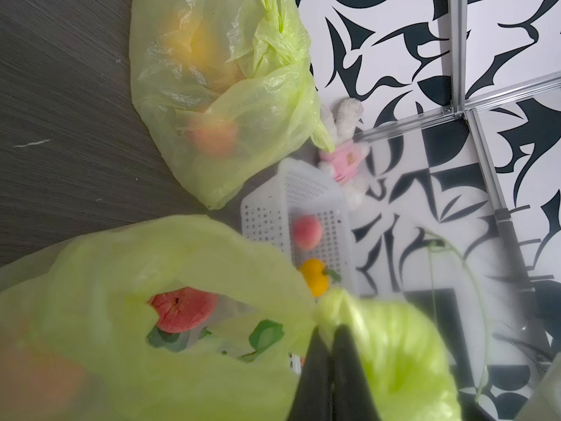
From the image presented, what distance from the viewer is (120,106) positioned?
31.4 centimetres

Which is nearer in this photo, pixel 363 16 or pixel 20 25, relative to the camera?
pixel 20 25

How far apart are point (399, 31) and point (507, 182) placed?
465mm

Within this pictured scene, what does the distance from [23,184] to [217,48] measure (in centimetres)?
20.4

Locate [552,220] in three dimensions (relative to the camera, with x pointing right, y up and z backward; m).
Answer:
(0.658, -0.025, -0.559)

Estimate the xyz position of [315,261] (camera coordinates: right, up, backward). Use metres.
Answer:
(0.073, -0.091, -0.531)

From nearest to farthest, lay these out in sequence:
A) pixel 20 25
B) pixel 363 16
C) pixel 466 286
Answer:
pixel 20 25, pixel 363 16, pixel 466 286

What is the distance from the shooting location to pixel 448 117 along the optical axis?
73.8 centimetres

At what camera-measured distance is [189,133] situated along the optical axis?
33.5cm

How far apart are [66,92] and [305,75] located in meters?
0.234

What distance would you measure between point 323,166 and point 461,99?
0.429 metres

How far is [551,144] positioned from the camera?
1.921 feet

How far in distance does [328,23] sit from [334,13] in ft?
0.083

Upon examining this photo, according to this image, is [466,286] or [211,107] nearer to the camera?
[211,107]

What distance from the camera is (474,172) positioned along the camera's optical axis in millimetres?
685

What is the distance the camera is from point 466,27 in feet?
1.591

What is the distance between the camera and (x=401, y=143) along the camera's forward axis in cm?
82.6

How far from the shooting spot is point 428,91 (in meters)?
0.686

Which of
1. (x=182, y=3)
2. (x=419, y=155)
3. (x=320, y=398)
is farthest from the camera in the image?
(x=419, y=155)

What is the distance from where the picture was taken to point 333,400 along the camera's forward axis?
0.216ft

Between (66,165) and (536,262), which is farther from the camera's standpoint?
(536,262)

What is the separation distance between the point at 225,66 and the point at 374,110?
1.932 feet

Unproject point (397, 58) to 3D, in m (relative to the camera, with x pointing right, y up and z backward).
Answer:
(0.286, 0.348, -0.601)
